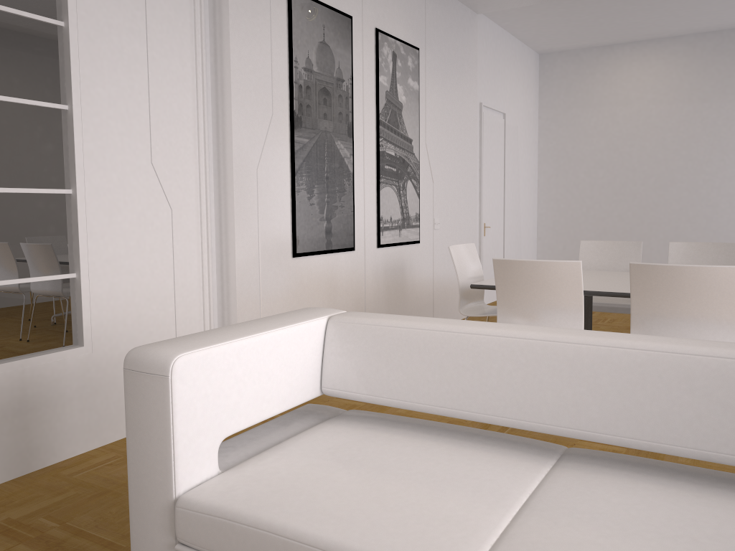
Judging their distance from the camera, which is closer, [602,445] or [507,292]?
[602,445]

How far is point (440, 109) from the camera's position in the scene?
246 inches

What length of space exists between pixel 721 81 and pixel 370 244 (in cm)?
607

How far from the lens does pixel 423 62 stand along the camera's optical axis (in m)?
5.90

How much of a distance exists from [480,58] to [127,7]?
510 cm

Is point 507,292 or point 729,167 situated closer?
point 507,292

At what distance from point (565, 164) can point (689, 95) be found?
183 centimetres

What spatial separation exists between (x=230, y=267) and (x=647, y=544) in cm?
298

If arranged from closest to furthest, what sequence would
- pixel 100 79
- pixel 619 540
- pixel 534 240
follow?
1. pixel 619 540
2. pixel 100 79
3. pixel 534 240

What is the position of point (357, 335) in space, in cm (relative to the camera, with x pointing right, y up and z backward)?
(-3, -23, -200)

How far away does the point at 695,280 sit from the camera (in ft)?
9.74

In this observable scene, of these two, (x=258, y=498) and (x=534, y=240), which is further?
(x=534, y=240)

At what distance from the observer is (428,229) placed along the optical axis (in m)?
6.11

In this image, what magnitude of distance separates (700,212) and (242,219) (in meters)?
7.12

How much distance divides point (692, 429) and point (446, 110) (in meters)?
5.22

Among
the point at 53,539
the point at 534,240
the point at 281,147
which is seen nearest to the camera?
the point at 53,539

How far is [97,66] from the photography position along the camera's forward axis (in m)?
3.16

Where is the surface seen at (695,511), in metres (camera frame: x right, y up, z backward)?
(0.72, -0.55, -1.40)

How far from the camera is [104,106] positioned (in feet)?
10.5

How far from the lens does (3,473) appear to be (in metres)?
2.83

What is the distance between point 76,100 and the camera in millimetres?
3073

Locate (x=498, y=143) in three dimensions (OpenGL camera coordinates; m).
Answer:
(1.67, 1.52, -8.11)

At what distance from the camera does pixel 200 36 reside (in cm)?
372
